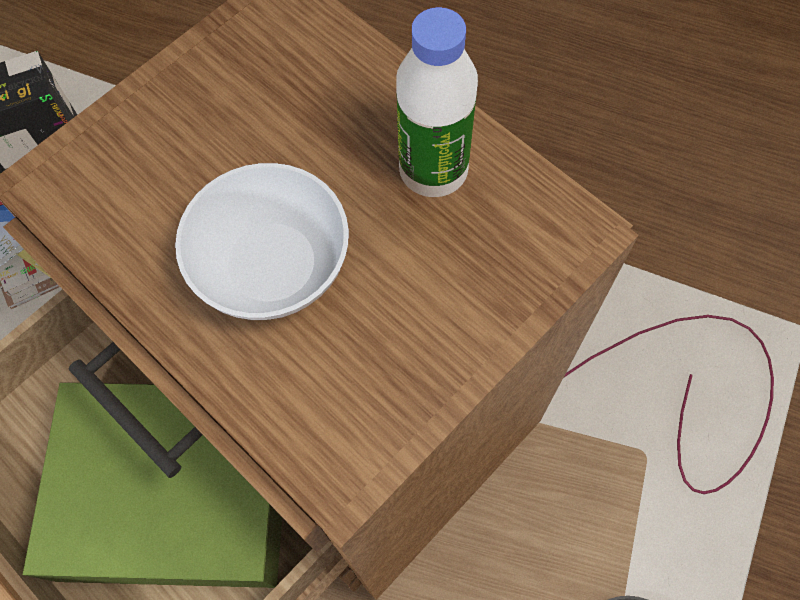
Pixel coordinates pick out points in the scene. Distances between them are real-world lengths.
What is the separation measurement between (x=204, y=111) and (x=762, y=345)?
30.03 inches

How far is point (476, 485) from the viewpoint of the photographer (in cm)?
93.9

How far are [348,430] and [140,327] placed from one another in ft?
0.51

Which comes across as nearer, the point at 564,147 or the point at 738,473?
the point at 738,473

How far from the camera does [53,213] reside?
0.59 meters

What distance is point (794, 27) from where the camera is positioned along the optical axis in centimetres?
213.0

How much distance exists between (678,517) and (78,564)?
2.188 ft

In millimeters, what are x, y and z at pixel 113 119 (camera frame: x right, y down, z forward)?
(-210, -132, 618)

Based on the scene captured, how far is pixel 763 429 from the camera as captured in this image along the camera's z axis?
3.316 ft

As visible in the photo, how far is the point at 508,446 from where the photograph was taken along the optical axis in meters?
0.92

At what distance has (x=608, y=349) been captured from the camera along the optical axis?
1054 mm

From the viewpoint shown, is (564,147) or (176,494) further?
(564,147)

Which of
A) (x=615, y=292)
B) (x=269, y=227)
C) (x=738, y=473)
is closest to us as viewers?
(x=269, y=227)

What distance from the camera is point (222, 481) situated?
0.64m

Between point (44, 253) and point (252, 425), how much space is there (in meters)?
0.20

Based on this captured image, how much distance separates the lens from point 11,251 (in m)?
1.07

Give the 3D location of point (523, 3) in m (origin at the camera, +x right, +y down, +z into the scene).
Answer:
(0.319, -0.765, 2.175)

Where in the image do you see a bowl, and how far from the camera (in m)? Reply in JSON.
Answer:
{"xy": [262, 241], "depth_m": 0.572}
